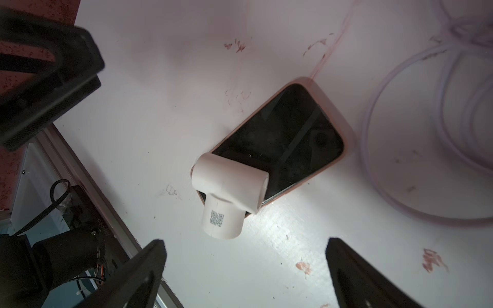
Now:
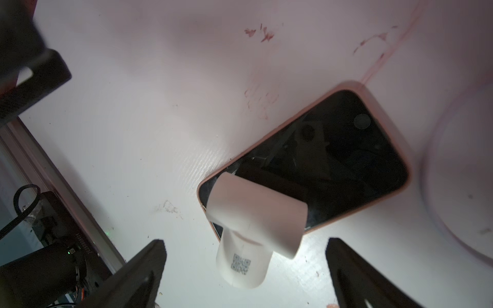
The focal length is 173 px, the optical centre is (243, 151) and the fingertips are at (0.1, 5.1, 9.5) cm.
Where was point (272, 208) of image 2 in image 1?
[238, 174]
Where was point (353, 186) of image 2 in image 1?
[305, 159]
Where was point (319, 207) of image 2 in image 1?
[281, 178]
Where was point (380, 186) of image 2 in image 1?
[325, 157]
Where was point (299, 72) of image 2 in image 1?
[264, 73]
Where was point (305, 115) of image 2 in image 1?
[268, 105]
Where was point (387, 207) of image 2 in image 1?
[333, 174]
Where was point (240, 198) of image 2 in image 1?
[215, 168]
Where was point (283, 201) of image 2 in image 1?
[247, 169]
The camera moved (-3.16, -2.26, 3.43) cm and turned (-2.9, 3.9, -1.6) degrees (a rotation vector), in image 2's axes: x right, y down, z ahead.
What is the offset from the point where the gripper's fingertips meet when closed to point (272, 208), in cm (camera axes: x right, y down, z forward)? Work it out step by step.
Same point in image 1: (238, 174)
Lens distortion: small
Corrected for the turn = (238, 174) rotated by (2.9, -3.9, 1.6) degrees = (226, 165)
Shift in x = 226 - 272 = -46 px
Pixels from centre = 226 - 243 = -17 px
Depth = (focal length × move right - pixels from centre × move ahead) / shift = (173 × (-3.16) - (-17) × 3.43) / (-46) = (-546.68 - (-58.31)) / (-46) = -488.37 / (-46) = 10.6 cm
Right of the camera ≈ 1.8 cm
Down from the camera ≈ 3.3 cm
Offset = (right, down, depth) - fingertips = (1.8, 3.3, 10.6) - (0.1, 5.1, 9.5) = (1.7, -1.8, 1.1) cm
Between the fingers? no
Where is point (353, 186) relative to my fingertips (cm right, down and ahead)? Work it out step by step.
Same point in image 1: (305, 159)
Lens distortion: small
Corrected for the turn = (305, 159) rotated by (2.9, -3.9, 1.6) degrees = (292, 152)
Shift in x = 292 - 353 = -61 px
Pixels from centre = 292 - 243 = 49 px
Depth = (focal length × move right - pixels from centre × move ahead) / shift = (173 × (-3.16) - 49 × 3.43) / (-61) = (-546.68 - 168.07) / (-61) = -714.75 / (-61) = 11.7 cm
Right of the camera = (x - centre x) × depth / focal length = (353 - 243) × 11.7 / 173 = 7.4 cm
Down from the camera = (y - centre y) × depth / focal length = (186 - 151) × 11.7 / 173 = 2.4 cm
Offset = (right, down, depth) - fingertips = (7.4, 2.4, 11.7) - (0.1, 5.1, 9.5) = (7.3, -2.7, 2.2) cm
Between the fingers? no
